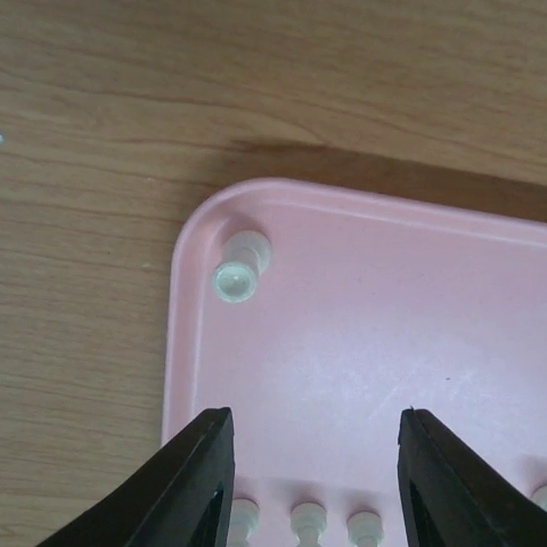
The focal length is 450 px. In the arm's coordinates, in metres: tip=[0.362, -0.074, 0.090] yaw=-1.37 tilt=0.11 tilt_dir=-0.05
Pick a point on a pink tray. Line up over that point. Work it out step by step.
Pink tray: at (532, 333)
Where the gripper would land: (312, 304)
Error right in the image ≈ 0.085 m
Error up in the image ≈ -0.013 m
Image right, in the arm's axes = (cos(yaw), sin(yaw)) = (cos(-1.37), sin(-1.37)) = (0.199, -0.980)
Image up, in the arm's axes = (-sin(yaw), cos(yaw)) = (0.980, 0.199)
Move = error right * image right + error up * image up = 0.085 * (0.199, -0.980) + (-0.013) * (0.980, 0.199) = (0.004, -0.086) m
New position = tip + move = (0.362, -0.074) + (0.004, -0.086) = (0.366, -0.160) m
Distance to move = sqrt(0.004^2 + (-0.086)^2) = 0.086 m
Lined up before moving (within 0.02 m)? 0.086 >= 0.02, so no
